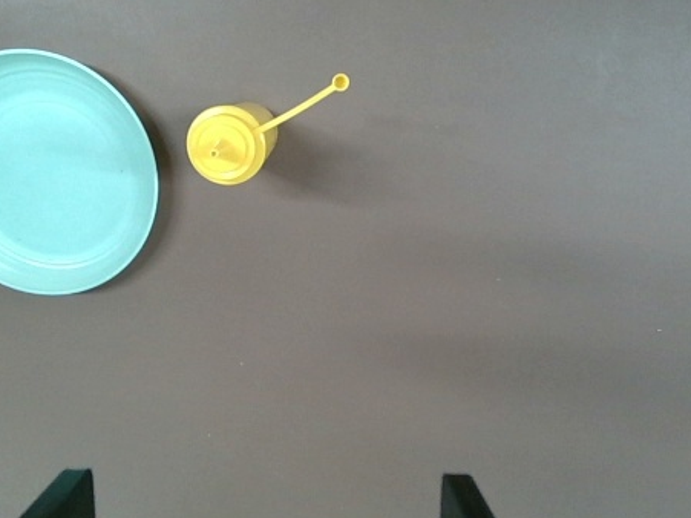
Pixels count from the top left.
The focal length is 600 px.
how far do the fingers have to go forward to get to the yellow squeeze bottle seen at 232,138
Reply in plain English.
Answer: Projected onto the approach axis, the distance from the fingertips to the yellow squeeze bottle seen at 232,138 comes to 7.8 in.
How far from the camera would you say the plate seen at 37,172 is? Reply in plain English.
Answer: Measured from the camera, the plate seen at 37,172 is 19.6 in away.
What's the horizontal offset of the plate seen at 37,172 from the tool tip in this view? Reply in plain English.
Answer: To line the gripper up with the plate seen at 37,172, it needs to move 8.5 in to the left.
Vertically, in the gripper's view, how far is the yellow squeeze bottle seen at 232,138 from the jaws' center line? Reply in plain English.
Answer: The end-effector-frame vertical offset from the gripper line to the yellow squeeze bottle seen at 232,138 comes out to 4.5 in up.
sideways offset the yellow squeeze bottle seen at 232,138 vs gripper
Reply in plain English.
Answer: The left-right offset of the yellow squeeze bottle seen at 232,138 with respect to the end effector is 1.3 in to the left.
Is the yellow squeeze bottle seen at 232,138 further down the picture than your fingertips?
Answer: No.
